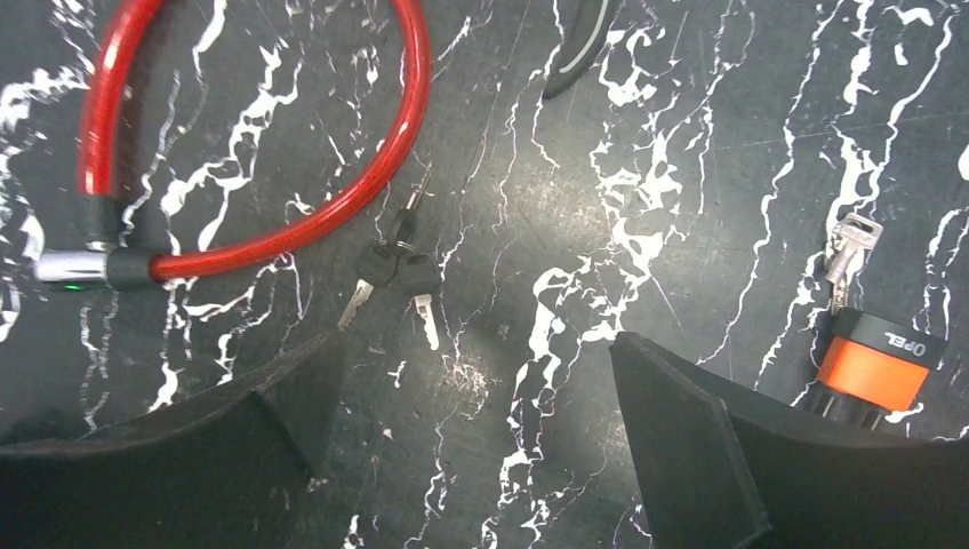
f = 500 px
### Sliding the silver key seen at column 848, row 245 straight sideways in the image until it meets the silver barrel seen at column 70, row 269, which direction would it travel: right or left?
left

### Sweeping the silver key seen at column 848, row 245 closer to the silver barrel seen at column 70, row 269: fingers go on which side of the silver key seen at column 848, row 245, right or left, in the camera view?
right

